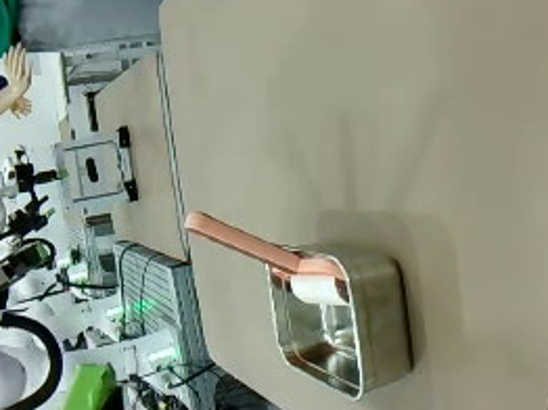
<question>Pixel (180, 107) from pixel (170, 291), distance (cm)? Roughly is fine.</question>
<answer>115</answer>
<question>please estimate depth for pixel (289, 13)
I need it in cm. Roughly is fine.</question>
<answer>75</answer>
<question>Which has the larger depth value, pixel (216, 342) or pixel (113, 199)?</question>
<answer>pixel (113, 199)</answer>
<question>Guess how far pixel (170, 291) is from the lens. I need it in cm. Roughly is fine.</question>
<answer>223</answer>
